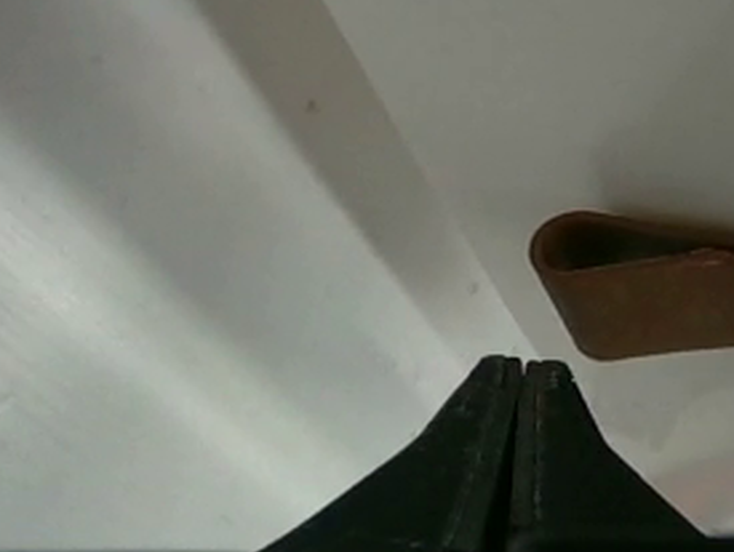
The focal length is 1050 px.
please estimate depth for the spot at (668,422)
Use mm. about 168 mm
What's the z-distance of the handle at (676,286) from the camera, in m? about 0.129 m
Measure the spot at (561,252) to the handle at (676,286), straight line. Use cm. about 1.7 cm
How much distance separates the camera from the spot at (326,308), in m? about 0.259 m
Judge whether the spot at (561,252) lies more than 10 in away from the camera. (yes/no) no
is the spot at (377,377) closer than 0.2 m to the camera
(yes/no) no
